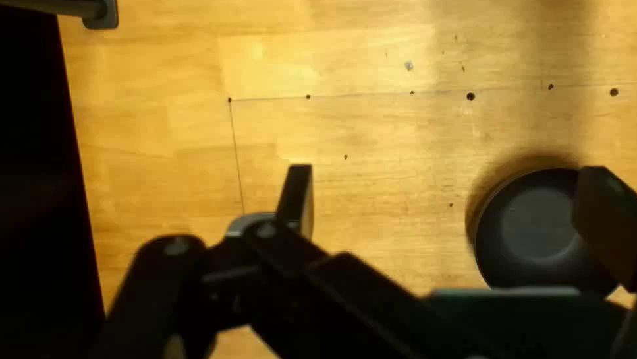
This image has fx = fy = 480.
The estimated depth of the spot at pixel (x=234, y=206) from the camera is 65.5 cm.
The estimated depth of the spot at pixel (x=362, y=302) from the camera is 8.4 cm.
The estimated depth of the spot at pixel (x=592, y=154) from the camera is 53.7 cm.
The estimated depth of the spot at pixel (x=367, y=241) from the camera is 62.0 cm.
